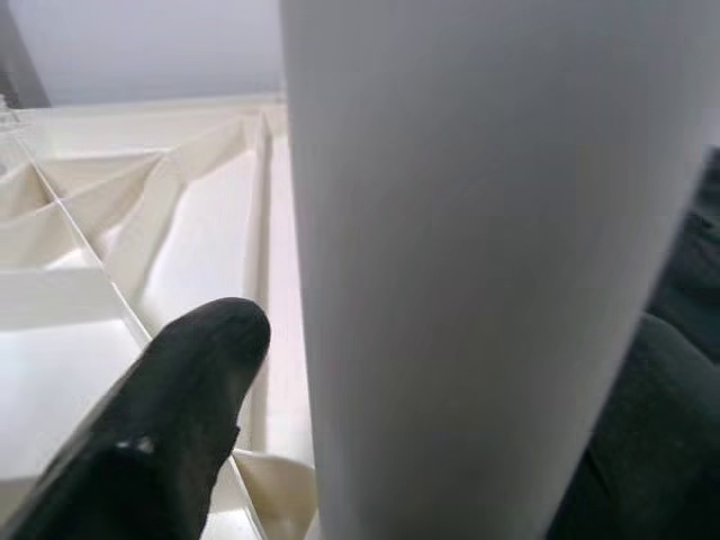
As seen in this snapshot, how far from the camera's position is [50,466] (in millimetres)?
58

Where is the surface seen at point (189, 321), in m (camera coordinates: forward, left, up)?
(0.078, 0.029, -0.010)

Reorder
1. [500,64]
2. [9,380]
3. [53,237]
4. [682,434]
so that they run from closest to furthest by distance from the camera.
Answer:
1. [500,64]
2. [682,434]
3. [9,380]
4. [53,237]

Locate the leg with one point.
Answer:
[484,259]

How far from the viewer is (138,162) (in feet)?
1.23

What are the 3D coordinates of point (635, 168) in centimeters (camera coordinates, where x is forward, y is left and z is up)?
(7.1, -4.3, 1.5)

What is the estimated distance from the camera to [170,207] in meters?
0.33

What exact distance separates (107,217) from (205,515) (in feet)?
0.95

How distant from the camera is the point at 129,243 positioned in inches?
10.59

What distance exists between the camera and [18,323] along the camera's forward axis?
20.7 cm

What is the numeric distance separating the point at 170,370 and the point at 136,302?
0.577ft

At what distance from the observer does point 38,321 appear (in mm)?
208

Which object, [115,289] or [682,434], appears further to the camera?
[115,289]

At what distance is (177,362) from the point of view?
0.219 feet

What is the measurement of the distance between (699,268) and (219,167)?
0.35 meters

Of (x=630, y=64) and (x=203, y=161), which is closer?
(x=630, y=64)

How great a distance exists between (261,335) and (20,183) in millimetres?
346

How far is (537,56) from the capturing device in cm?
3.9
